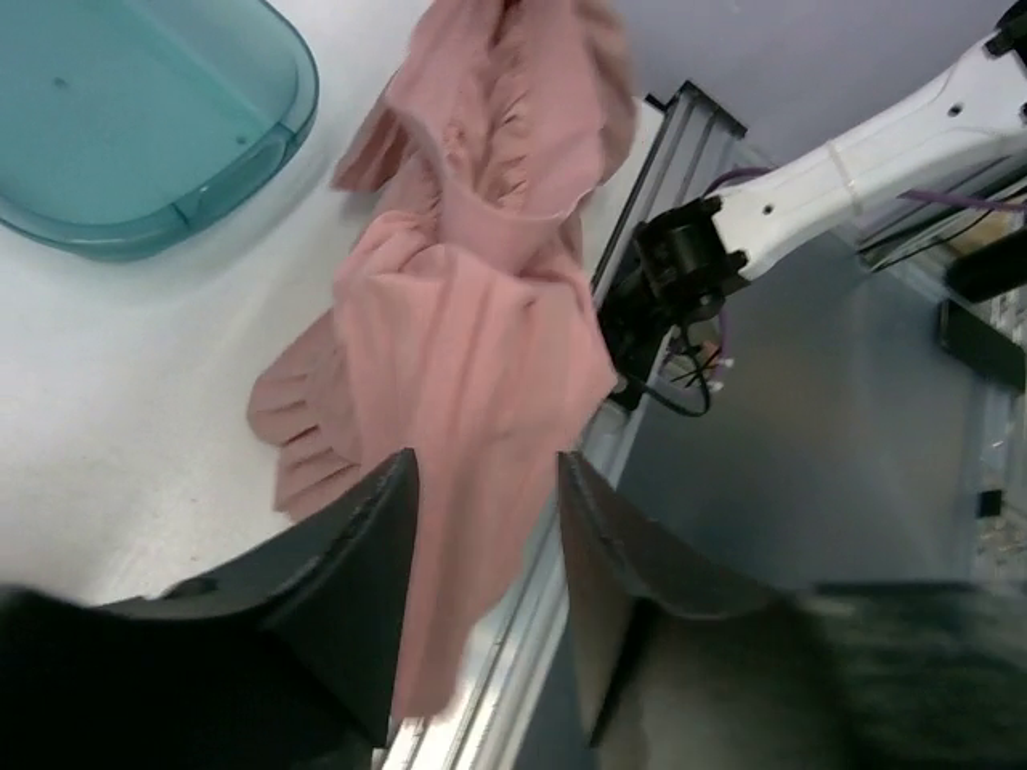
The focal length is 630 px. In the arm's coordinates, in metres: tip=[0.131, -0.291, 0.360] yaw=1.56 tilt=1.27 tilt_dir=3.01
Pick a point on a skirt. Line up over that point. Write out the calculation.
Skirt: pixel (466, 353)
Going straight down, the gripper lands at: (340, 572)
Error right in the picture ≈ 0.017 m
Error up in the picture ≈ 0.068 m
Picture right, in the arm's axes = (cos(yaw), sin(yaw)) = (cos(1.56), sin(1.56)) = (0.011, 1.000)
Picture up, in the arm's axes = (-sin(yaw), cos(yaw)) = (-1.000, 0.011)
Move = error right × picture right + error up × picture up = 0.017 × (0.011, 1.000) + 0.068 × (-1.000, 0.011) = (-0.068, 0.018) m
Target = tip + move = (0.131, -0.291) + (-0.068, 0.018) = (0.063, -0.273) m
Length of the move = √((-0.068)² + 0.018²) = 0.070 m
Lined up before the move (within 0.02 m)? 0.070 ≥ 0.02, so no
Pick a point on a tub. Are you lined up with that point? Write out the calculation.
Tub: pixel (145, 241)
Going straight down, the gripper lands at: (340, 572)
Error right in the picture ≈ -0.150 m
Error up in the picture ≈ 0.191 m
Picture right, in the arm's axes = (cos(yaw), sin(yaw)) = (cos(1.56), sin(1.56)) = (0.011, 1.000)
Picture up, in the arm's axes = (-sin(yaw), cos(yaw)) = (-1.000, 0.011)
Move = error right × picture right + error up × picture up = -0.150 × (0.011, 1.000) + 0.191 × (-1.000, 0.011) = (-0.193, -0.148) m
Target = tip + move = (0.131, -0.291) + (-0.193, -0.148) = (-0.062, -0.439) m
Length of the move = √((-0.193)² + (-0.148)²) = 0.243 m
Lined up (within 0.02 m)? 0.243 ≥ 0.02, so no
